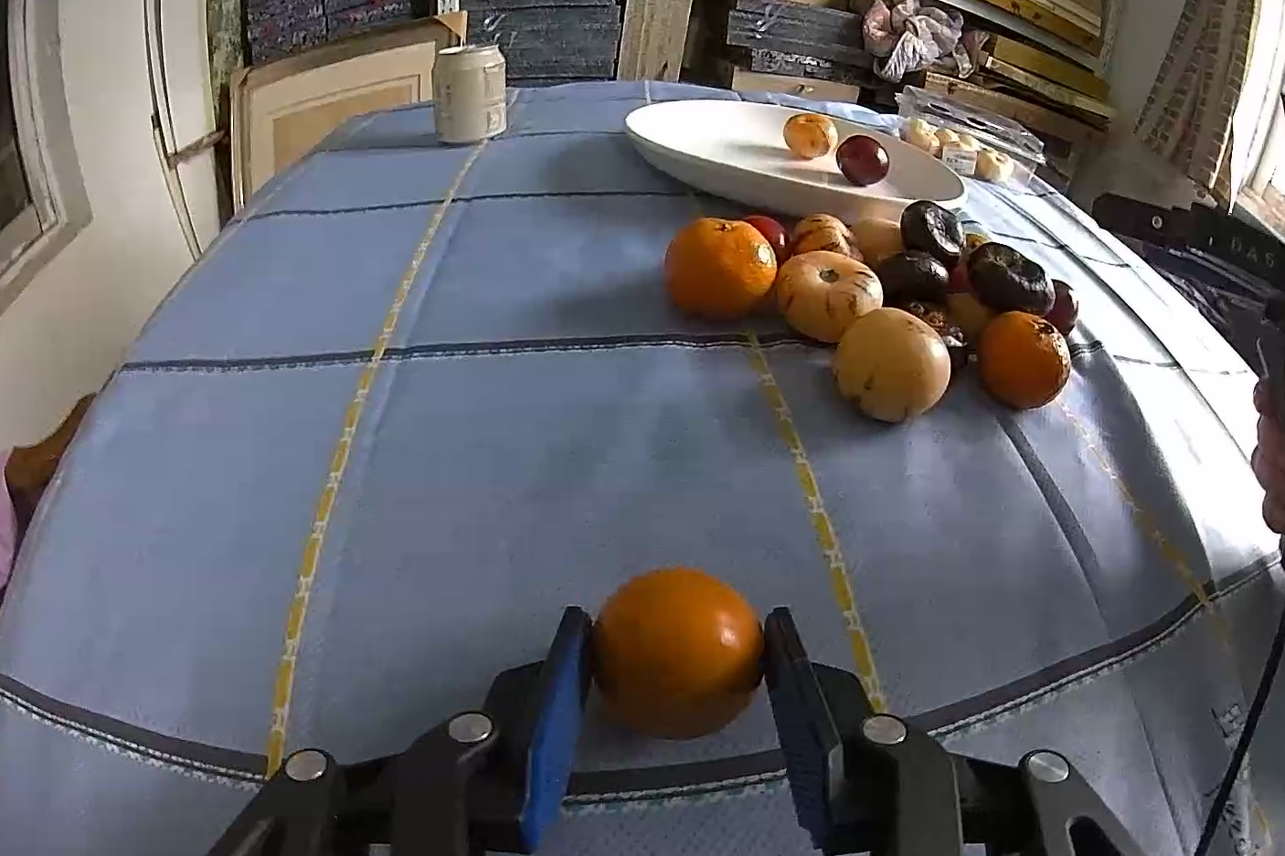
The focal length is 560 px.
### Which fits the blank to make this true, farther from or closer to: 'the large orange fruit seen at (678, 639) is ___ the camera than the smooth orange fruit seen at (1024, 359)'? Return JSON.
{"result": "closer to"}

### Which of the smooth orange fruit seen at (1024, 359) or the large orange fruit seen at (678, 639) could a straight wire from the camera reach using the shorter length? Return JSON.
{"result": "the large orange fruit"}

### A pointer held at the large orange fruit seen at (678, 639) should indicate the smooth orange fruit seen at (1024, 359). Which way in the image does it aim horizontally, right or left? Return JSON.
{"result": "right"}

### If the photo were cut vertically halfway between the smooth orange fruit seen at (1024, 359) and the large orange fruit seen at (678, 639), would the large orange fruit seen at (678, 639) be on the right or left piece? Return JSON.
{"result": "left"}

